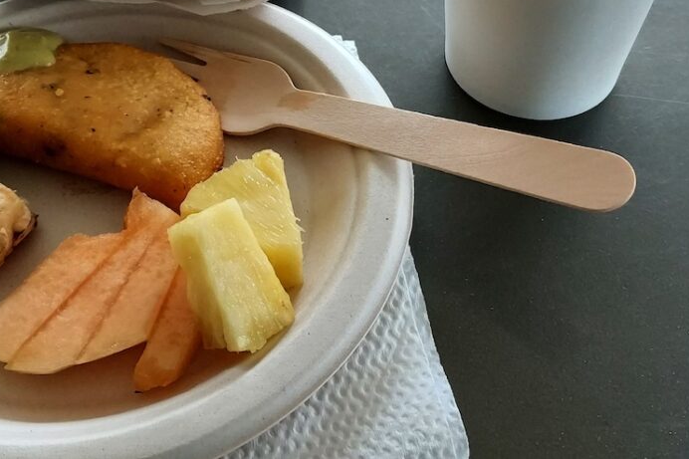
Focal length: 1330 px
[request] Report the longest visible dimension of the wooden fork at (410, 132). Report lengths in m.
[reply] 0.151m
